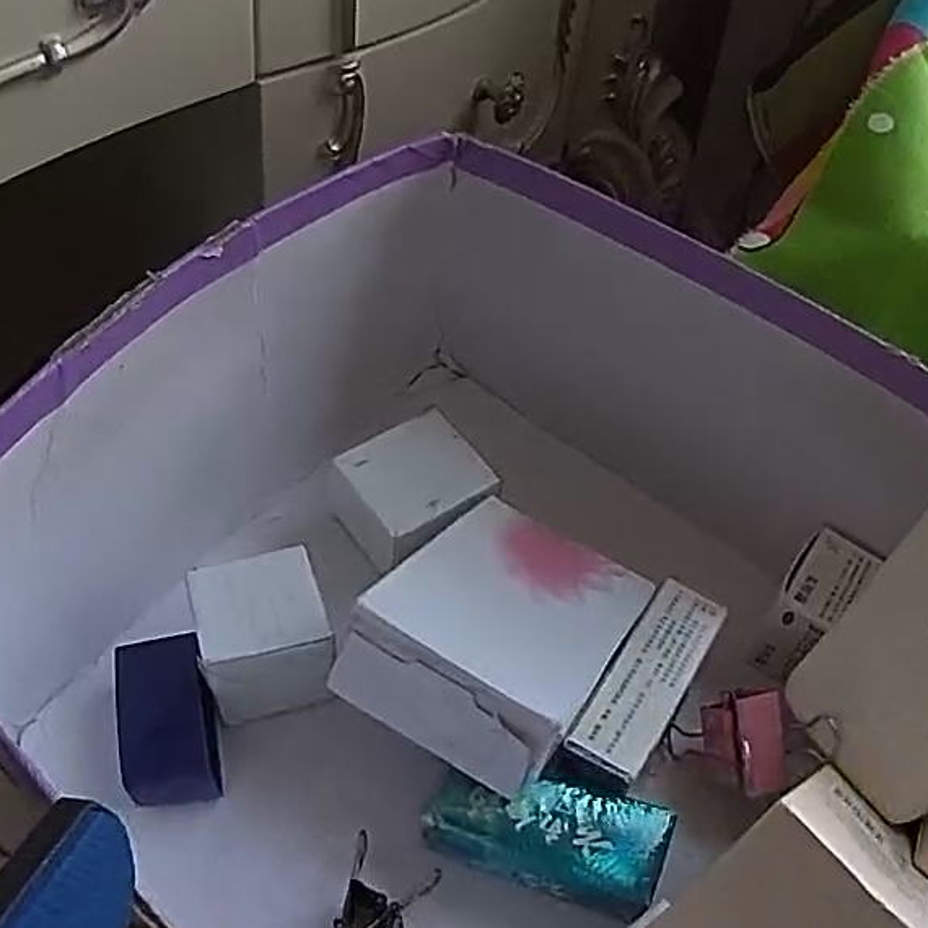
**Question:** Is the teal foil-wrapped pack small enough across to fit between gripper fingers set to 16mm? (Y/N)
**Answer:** N.

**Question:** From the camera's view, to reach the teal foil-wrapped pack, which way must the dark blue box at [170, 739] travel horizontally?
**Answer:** right

